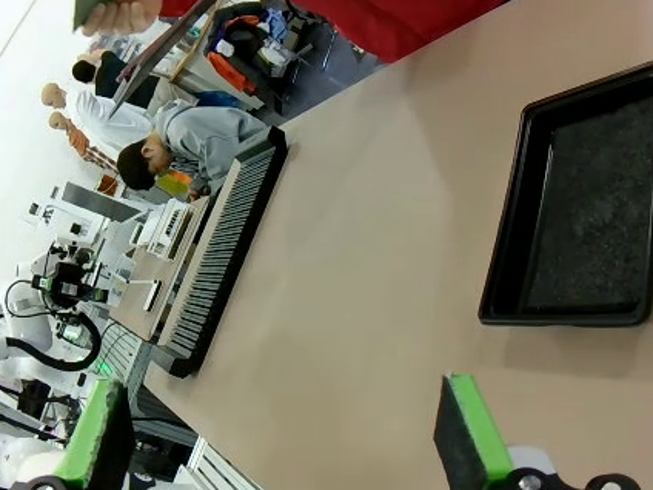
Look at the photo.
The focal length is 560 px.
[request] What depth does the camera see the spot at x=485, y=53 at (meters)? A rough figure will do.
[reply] It's roughly 0.6 meters from the lens.
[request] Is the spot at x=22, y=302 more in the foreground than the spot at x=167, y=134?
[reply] yes
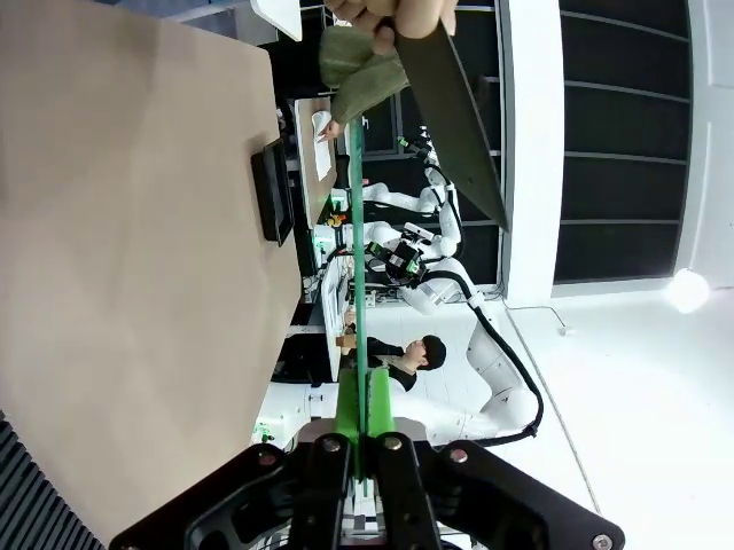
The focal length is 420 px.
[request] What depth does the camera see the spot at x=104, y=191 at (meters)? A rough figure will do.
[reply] It's roughly 0.3 meters from the lens.
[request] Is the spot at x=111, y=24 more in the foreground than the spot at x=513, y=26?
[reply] yes
